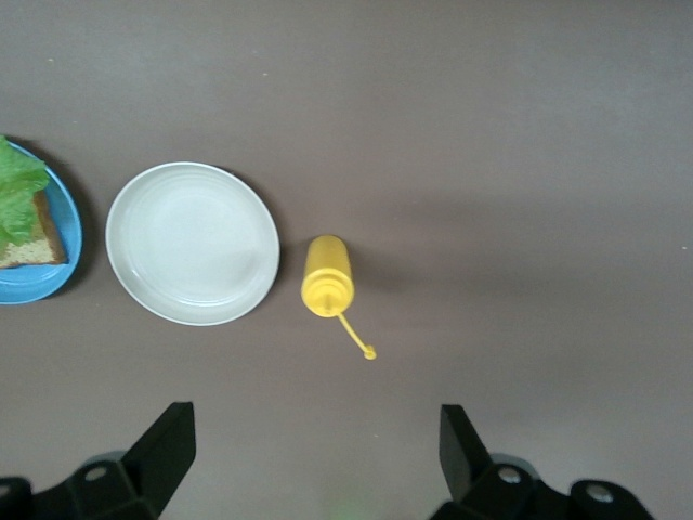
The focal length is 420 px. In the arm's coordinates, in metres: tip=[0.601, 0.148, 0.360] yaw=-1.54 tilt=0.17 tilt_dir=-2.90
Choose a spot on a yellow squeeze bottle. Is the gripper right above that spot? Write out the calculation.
Yellow squeeze bottle: at (328, 284)
Spot straight below the gripper: (326, 227)
Error right in the image ≈ 0.003 m
Error up in the image ≈ -0.023 m
Image right, in the arm's axes = (cos(yaw), sin(yaw)) = (cos(-1.54), sin(-1.54)) = (0.031, -1.000)
Image up, in the arm's axes = (-sin(yaw), cos(yaw)) = (1.000, 0.031)
Move = error right * image right + error up * image up = 0.003 * (0.031, -1.000) + (-0.023) * (1.000, 0.031) = (-0.023, -0.004) m
New position = tip + move = (0.601, 0.148) + (-0.023, -0.004) = (0.578, 0.144) m
Distance to move = sqrt((-0.023)^2 + (-0.004)^2) = 0.023 m
Lined up (within 0.02 m)? 0.023 >= 0.02, so no
